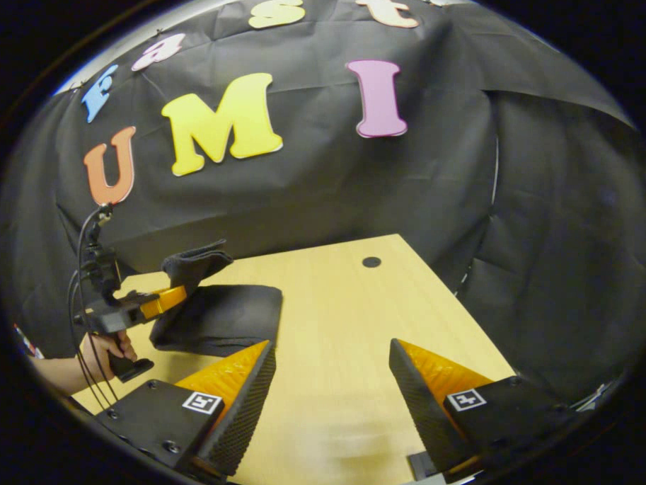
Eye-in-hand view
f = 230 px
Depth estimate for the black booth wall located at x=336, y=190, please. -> approximately 61.0 cm
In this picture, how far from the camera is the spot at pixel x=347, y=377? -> approximately 29.0 cm
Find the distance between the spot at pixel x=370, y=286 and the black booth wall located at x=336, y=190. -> approximately 30.6 cm
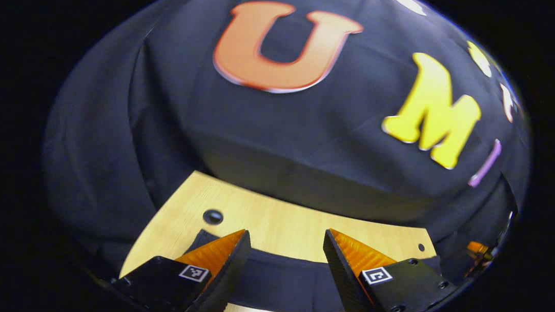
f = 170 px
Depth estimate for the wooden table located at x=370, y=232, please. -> approximately 46.9 cm
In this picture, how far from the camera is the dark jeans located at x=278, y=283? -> approximately 26.2 cm
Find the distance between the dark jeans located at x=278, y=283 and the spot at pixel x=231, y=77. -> approximately 54.9 cm
